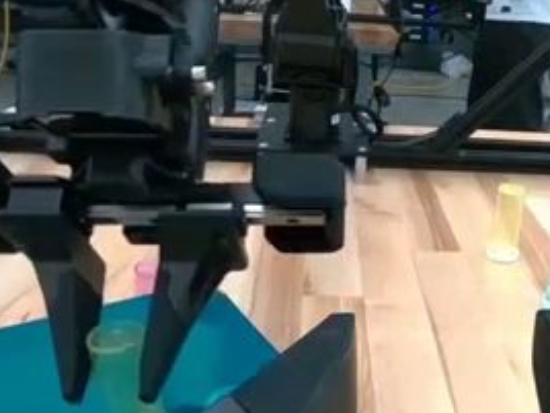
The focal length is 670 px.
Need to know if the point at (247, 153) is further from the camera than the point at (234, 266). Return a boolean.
True
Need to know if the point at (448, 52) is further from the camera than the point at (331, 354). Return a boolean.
True
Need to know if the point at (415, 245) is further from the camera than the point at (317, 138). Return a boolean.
False
